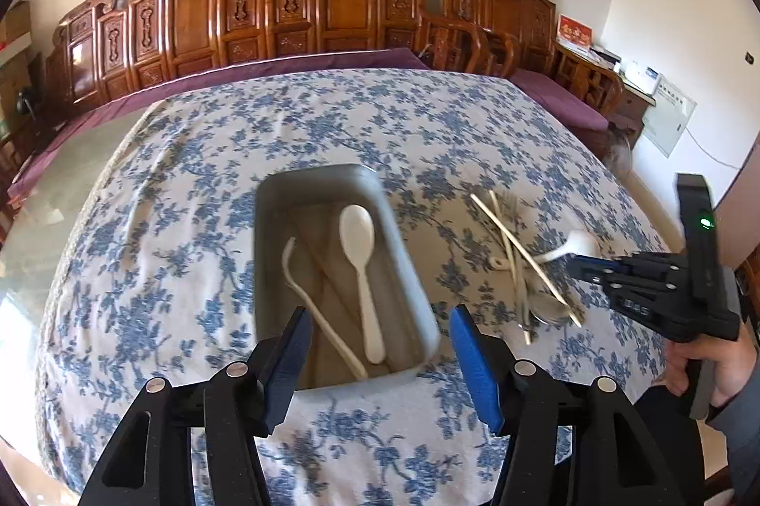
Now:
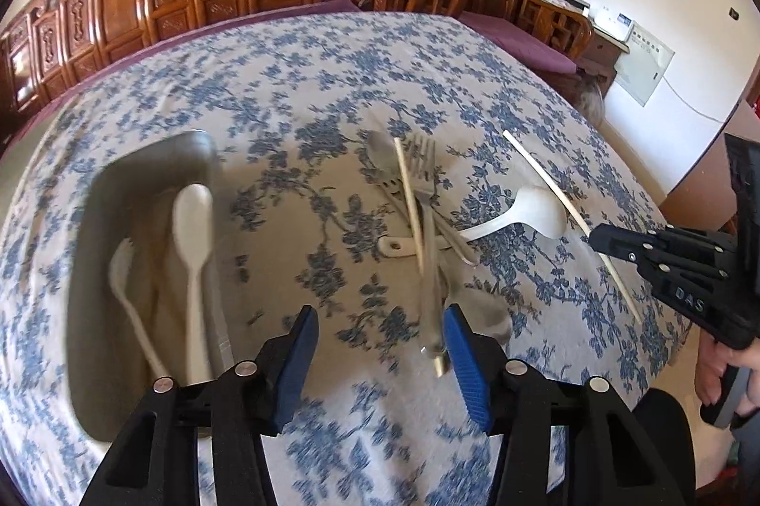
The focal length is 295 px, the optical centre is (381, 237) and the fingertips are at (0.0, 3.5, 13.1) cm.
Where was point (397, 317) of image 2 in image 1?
[501, 307]
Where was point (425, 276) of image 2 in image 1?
[517, 283]
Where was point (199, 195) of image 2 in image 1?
[361, 214]
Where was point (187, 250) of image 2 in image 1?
[350, 254]
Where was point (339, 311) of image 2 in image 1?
[466, 301]
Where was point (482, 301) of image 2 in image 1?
[550, 301]
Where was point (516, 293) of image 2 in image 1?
[569, 298]
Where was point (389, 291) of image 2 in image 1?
[495, 291]
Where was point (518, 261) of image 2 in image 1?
[569, 279]
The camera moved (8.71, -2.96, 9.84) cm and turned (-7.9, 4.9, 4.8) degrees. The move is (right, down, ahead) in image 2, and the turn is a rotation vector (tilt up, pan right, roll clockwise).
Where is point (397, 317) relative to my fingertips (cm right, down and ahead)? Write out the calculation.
In image 1: (501, 307)
Lens distortion: too large to triangulate
Estimated depth ~ 18.3 cm
Right of the camera = (x - centre x) * depth / focal length = (397 - 381) * 18.3 / 295 = 1.0 cm
Down from the camera = (y - centre y) * depth / focal length = (317 - 237) * 18.3 / 295 = 5.0 cm
Offset = (right, down, depth) - fingertips = (1.0, 5.0, 18.3) - (0.0, 3.5, 13.1) = (1.0, 1.5, 5.2) cm
Between the fingers? no
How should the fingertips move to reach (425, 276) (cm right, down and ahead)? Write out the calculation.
In image 1: (517, 283)
Lens distortion: too large to triangulate
Estimated depth ~ 19.9 cm
Right of the camera = (x - centre x) * depth / focal length = (425 - 381) * 19.9 / 295 = 3.0 cm
Down from the camera = (y - centre y) * depth / focal length = (276 - 237) * 19.9 / 295 = 2.6 cm
Offset = (right, down, depth) - fingertips = (3.0, 2.6, 19.9) - (0.0, 3.5, 13.1) = (3.0, -0.9, 6.8) cm
Between the fingers? no
